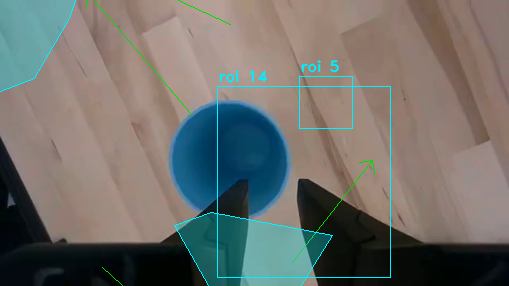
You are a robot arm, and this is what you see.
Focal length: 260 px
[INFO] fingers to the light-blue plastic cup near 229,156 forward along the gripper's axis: 152 mm
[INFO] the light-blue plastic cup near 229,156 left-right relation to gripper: left
